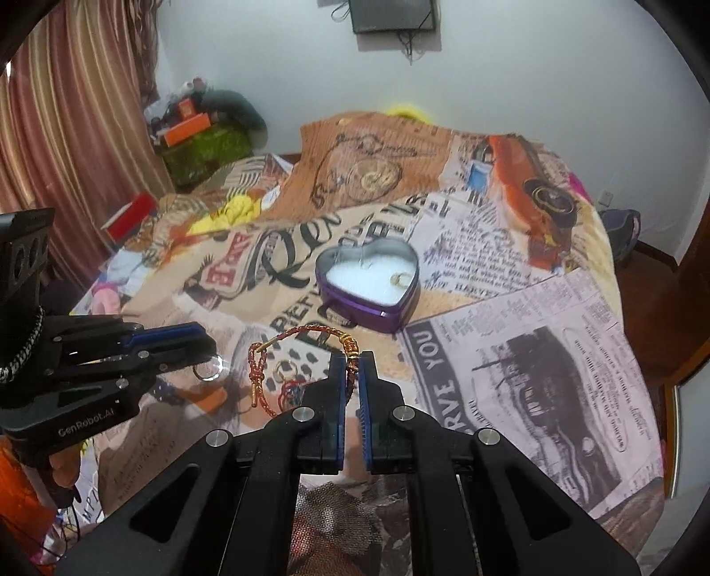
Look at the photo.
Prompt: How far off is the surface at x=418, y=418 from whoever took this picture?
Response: approx. 75 mm

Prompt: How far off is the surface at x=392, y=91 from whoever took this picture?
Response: approx. 1092 mm

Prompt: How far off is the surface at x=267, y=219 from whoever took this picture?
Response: approx. 598 mm

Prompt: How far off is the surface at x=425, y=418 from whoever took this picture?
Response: approx. 75 mm

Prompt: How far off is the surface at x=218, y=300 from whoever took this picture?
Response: approx. 304 mm

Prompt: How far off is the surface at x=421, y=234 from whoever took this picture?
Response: approx. 317 mm

